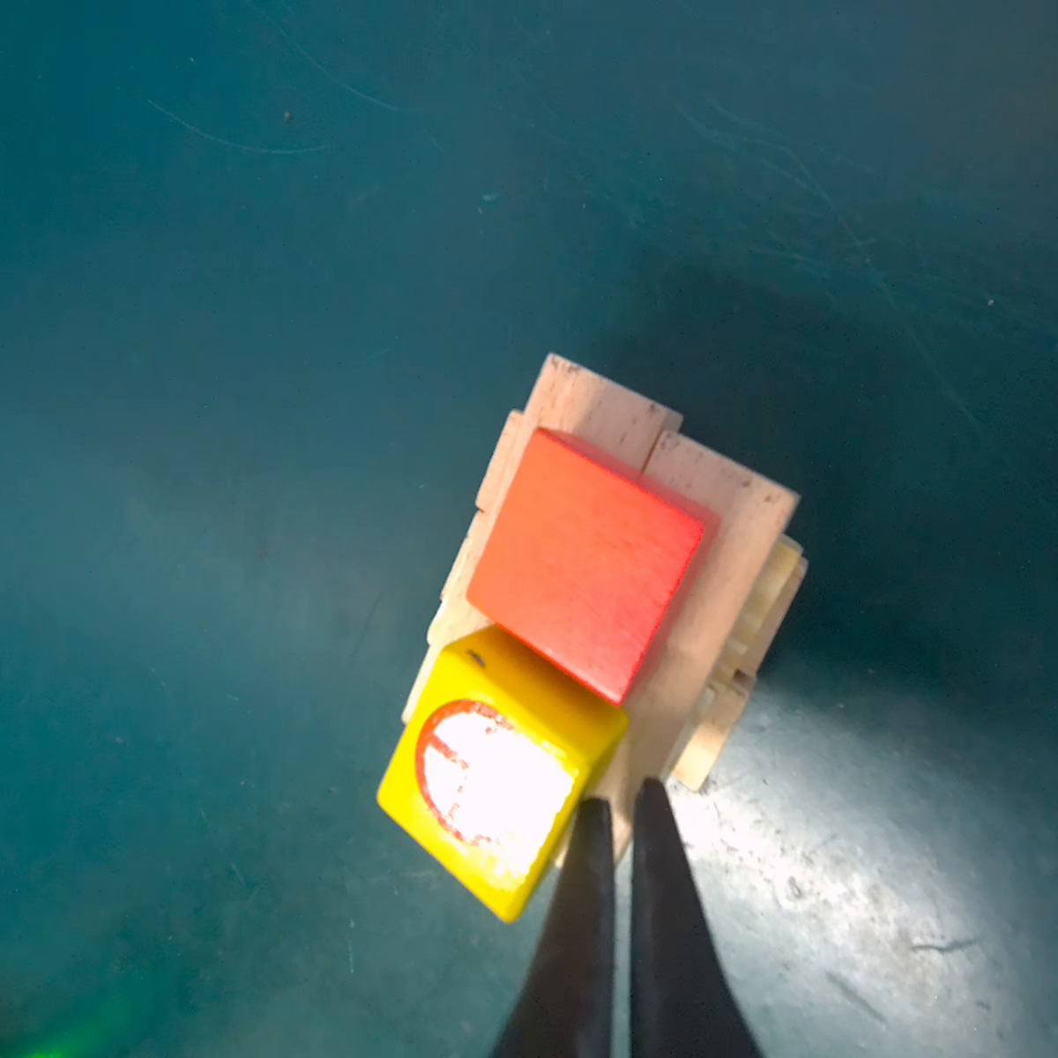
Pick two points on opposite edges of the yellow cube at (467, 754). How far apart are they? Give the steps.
Actual size: about 2.8 cm
Opposite edges: (410, 721), (571, 814)
Apparent size = sqrt((571 - 410)^2 + (814 - 721)^2) = 186 px
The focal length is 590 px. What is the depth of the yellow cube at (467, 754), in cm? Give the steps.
Depth = focal length * actual size / apparent size = 590 * 2.8 / 186 = 8.9 cm
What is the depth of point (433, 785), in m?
0.09
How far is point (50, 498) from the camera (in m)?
0.23
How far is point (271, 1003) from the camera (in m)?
0.19
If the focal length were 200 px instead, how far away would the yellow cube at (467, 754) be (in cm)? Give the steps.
Depth = focal length * actual size / apparent size = 200 * 2.8 / 186 = 3.0 cm
